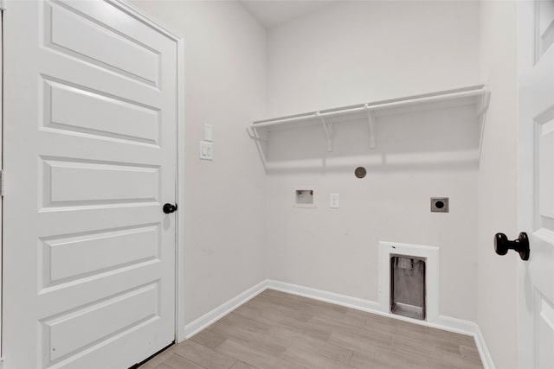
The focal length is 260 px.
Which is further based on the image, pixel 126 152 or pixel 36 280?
pixel 126 152

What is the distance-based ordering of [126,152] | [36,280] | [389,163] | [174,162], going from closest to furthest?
[36,280] < [126,152] < [174,162] < [389,163]

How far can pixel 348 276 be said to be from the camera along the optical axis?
2.21m

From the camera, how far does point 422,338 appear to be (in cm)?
173

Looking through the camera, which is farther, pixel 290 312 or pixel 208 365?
pixel 290 312

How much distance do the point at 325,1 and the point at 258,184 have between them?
1751 mm

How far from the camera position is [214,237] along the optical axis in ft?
6.52

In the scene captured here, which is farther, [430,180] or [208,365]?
[430,180]

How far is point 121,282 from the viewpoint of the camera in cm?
139

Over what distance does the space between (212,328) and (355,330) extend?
1027mm

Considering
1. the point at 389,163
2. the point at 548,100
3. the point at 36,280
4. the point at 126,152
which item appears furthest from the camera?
the point at 389,163

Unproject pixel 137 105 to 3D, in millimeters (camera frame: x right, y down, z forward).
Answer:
(-805, -453, 1475)

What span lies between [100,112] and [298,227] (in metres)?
1.77

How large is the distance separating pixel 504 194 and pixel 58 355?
7.15ft

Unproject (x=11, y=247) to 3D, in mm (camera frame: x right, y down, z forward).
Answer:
(-1074, 256, 1037)

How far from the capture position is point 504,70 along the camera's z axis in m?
1.22

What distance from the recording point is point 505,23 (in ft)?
3.89

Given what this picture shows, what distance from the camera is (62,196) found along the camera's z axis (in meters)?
1.18

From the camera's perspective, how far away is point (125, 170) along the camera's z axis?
4.63 feet

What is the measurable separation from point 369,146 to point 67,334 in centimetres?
222

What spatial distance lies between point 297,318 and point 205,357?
0.74m

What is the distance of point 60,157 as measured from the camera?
1.17 meters

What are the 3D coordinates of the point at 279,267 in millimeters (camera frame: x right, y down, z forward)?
(22, 826, 2547)
